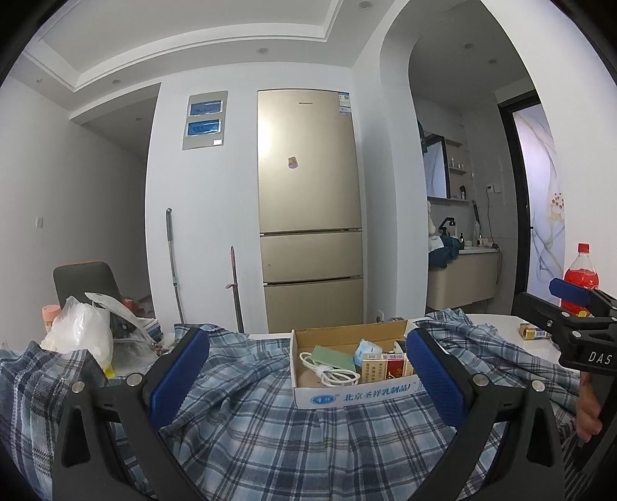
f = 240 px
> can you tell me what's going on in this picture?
a gripper with blue pads faces a table covered in plaid cloth, with an open box of small items on it and a tall fridge against the wall behind.
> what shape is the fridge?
a tall rectangle
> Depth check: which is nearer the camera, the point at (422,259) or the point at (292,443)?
Between the point at (422,259) and the point at (292,443), the one that comes first in depth is the point at (292,443).
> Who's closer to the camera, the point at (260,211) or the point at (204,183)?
When the point at (260,211) and the point at (204,183) are compared by distance to the camera, the closer is the point at (260,211).
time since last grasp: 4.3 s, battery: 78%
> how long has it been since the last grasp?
4.3 s
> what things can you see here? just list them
fridge, open cardboard box, white cable, plaid cloth, red-capped bottle, chair, plastic bag, gripper
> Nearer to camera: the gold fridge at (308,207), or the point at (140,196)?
The nearer to the camera, of the gold fridge at (308,207) and the point at (140,196), is the gold fridge at (308,207).
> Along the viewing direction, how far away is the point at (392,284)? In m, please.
Relative to the camera, the point at (392,284) sits at a depth of 1.44 m.
